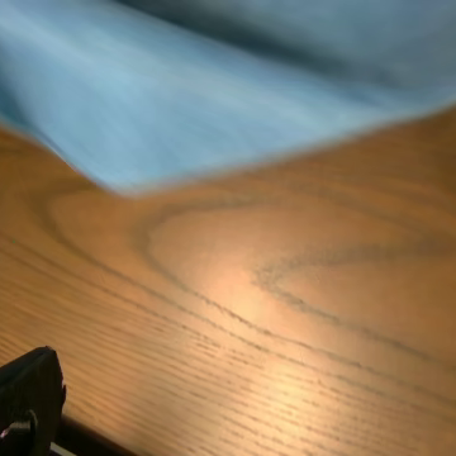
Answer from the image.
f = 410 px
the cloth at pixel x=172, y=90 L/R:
Left
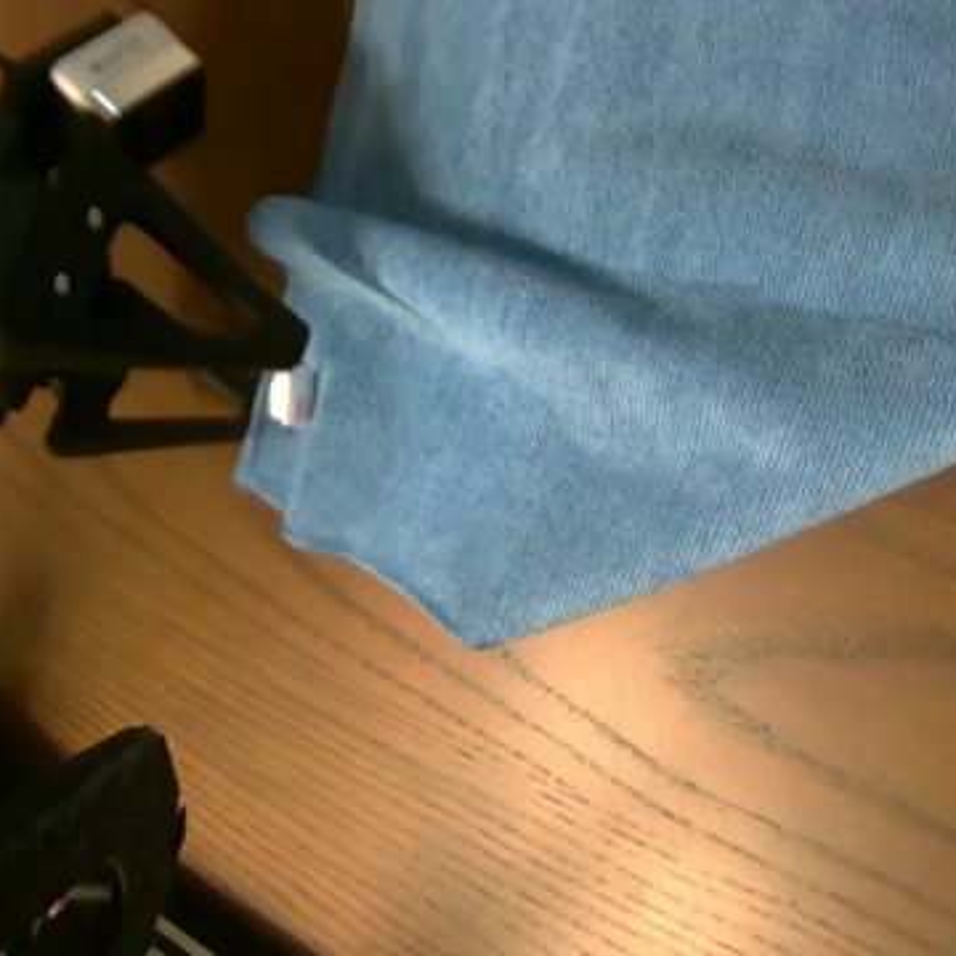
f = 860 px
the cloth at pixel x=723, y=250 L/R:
Right
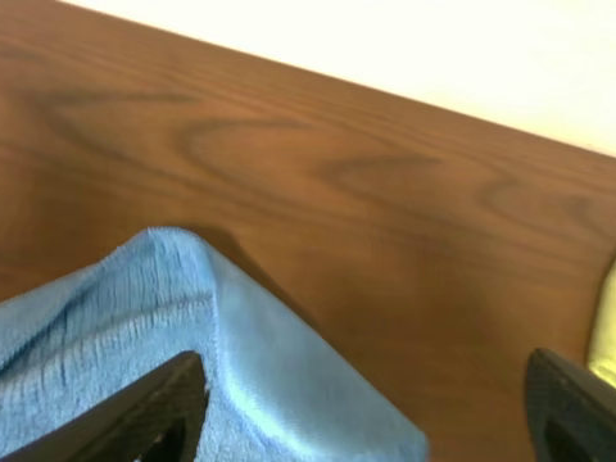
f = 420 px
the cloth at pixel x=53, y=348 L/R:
Left
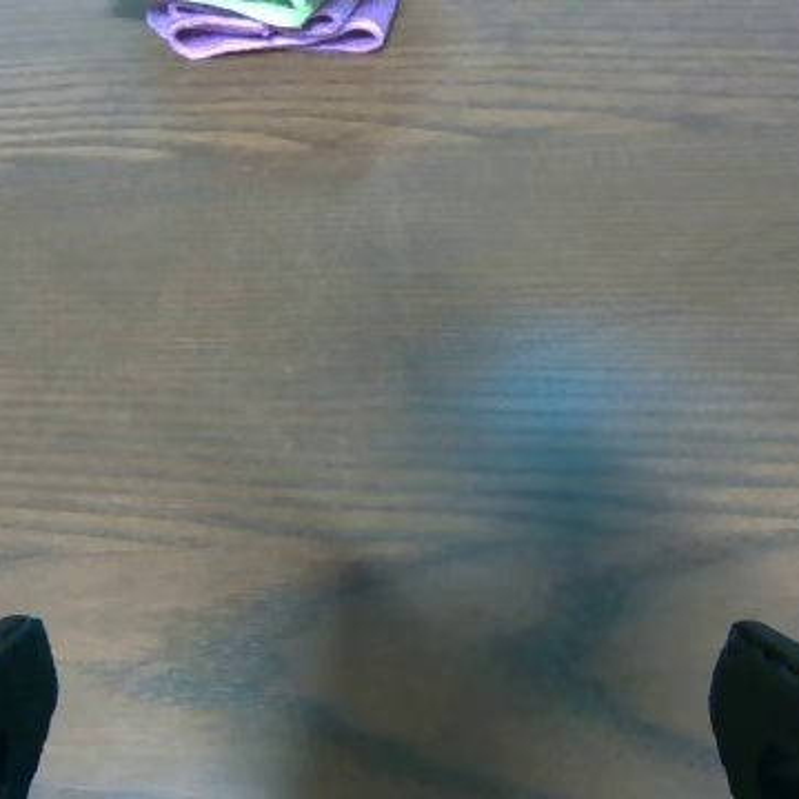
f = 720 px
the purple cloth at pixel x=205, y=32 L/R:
Left
